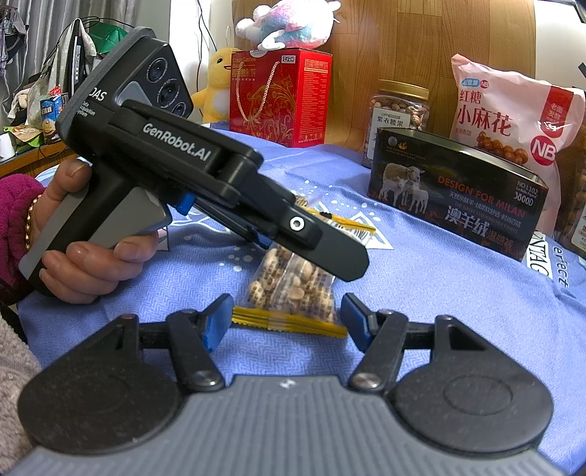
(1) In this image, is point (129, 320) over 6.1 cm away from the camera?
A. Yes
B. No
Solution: A.
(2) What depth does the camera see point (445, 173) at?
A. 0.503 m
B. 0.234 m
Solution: B.
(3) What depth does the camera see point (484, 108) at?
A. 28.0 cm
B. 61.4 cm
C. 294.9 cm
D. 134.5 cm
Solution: A.
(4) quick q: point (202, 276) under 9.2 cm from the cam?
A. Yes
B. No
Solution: B.
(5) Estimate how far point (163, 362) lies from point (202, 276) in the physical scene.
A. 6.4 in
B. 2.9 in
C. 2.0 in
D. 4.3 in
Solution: B.
